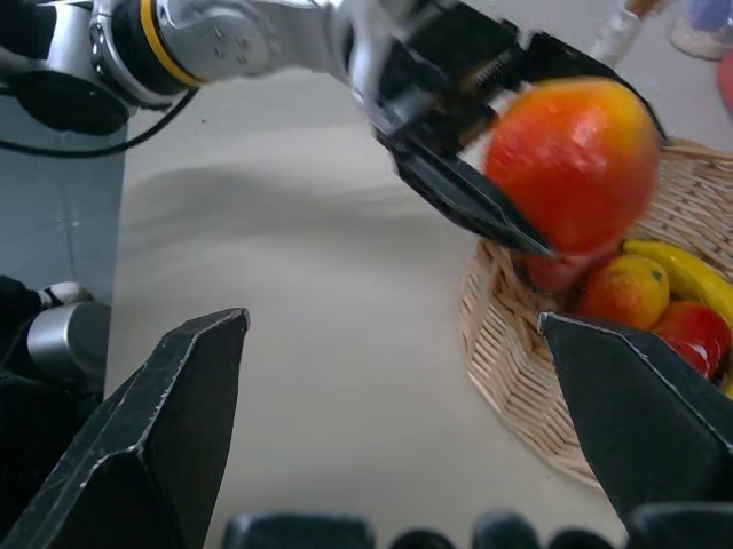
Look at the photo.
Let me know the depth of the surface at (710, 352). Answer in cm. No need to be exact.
25cm.
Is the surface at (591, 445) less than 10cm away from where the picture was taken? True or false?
True.
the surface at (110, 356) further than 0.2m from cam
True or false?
True.
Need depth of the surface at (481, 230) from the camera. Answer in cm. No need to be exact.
17cm.
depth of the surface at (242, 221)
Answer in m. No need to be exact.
0.35m.
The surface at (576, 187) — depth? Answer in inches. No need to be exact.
6in.
